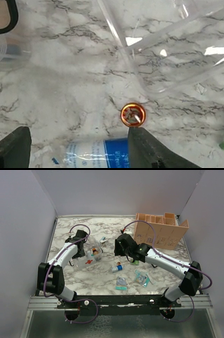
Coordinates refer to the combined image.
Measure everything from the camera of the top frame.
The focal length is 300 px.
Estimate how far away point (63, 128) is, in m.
0.33
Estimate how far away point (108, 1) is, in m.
0.31
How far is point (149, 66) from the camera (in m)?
0.31
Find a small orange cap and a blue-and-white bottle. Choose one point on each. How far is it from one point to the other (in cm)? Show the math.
Small orange cap: pixel (133, 114), depth ≈ 30.6 cm
Blue-and-white bottle: pixel (99, 155), depth ≈ 29.1 cm
Difference across the image ≈ 5.2 cm
Depth difference = 30.6 − 29.1 = 1.5 cm
Distance = √(difference across the image² + depth difference²) = √(5.2² + 1.5²) = 5.4 cm
